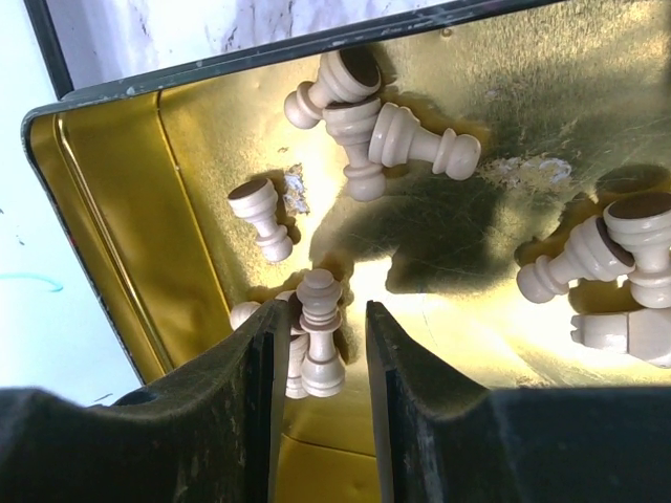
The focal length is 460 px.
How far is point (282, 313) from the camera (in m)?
0.131
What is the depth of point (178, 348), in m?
0.167
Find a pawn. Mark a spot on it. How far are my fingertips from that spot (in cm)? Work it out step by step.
Where the fingertips would meet: pixel (325, 312), depth ≈ 14.9 cm
Pawn: pixel (403, 141), depth ≈ 11.6 cm
Ahead = object depth - fingertip depth = 11.6 - 14.9 = -3.3 cm
Right of the fingertips ≈ 2.1 cm
Down from the fingertips ≈ -4.8 cm
Straight-line distance = √(ahead² + right² + down²) = √((-3.3)² + 2.1² + (-4.8)²) = 6.2 cm
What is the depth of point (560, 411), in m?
0.033
